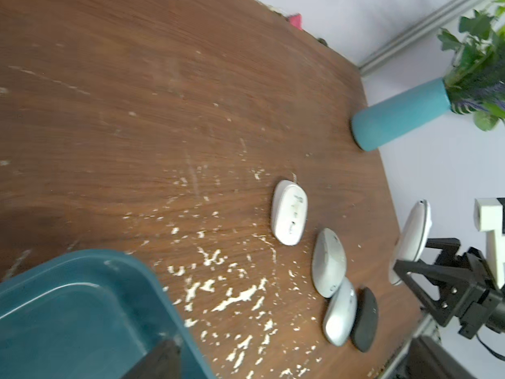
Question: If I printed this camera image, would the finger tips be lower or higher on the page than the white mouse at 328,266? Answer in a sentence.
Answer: The finger tips are lower in the camera image.

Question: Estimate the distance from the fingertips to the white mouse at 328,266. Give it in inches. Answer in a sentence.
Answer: Measured from the fingertips, the white mouse at 328,266 is 13.9in away.

